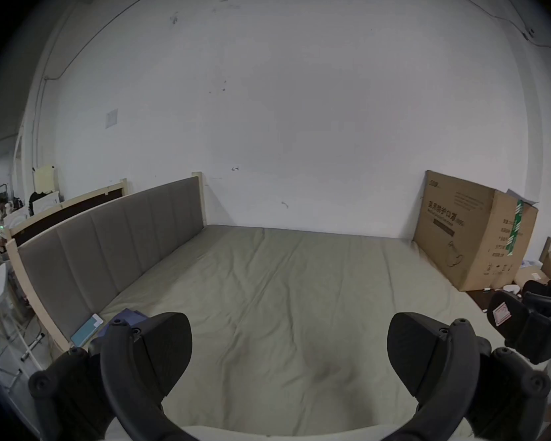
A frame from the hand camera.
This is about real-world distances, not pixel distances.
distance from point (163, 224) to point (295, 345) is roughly 83.5 centimetres
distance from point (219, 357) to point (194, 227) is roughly 91.2 centimetres
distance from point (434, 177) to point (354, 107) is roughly 64.9 centimetres
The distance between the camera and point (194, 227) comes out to 116.9 centimetres.
